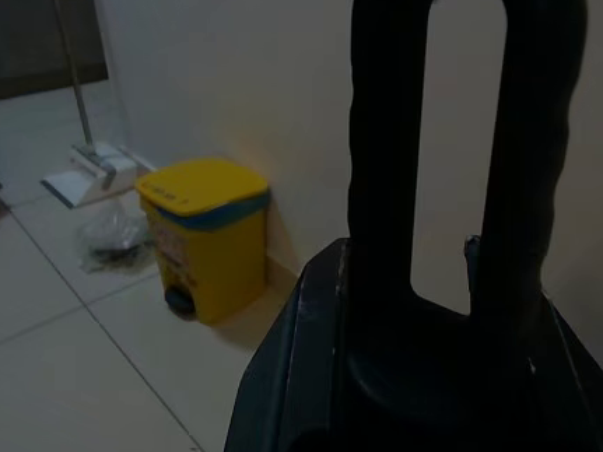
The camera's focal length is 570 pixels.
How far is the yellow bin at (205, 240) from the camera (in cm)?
103.3
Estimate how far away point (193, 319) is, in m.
1.055
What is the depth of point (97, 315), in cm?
105.5
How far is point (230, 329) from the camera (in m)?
1.036
